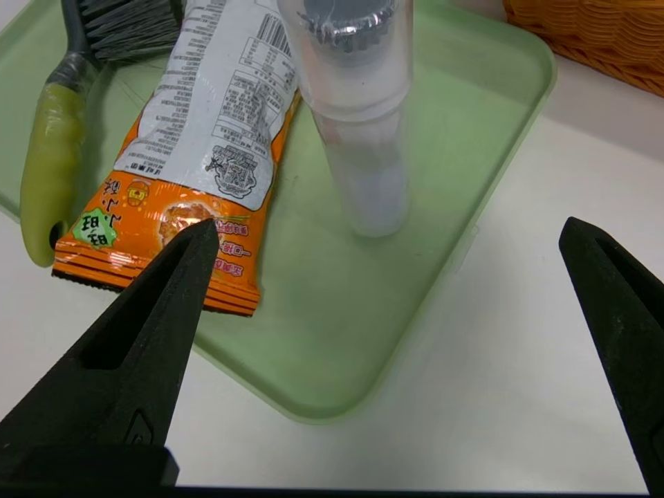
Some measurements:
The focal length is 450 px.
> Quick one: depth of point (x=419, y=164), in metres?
0.267
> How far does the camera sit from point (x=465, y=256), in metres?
0.247
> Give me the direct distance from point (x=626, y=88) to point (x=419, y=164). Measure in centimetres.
13.5
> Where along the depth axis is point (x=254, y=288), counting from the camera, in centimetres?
24.6
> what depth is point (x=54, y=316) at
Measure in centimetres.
27.6
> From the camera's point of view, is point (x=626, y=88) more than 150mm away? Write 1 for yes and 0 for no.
1
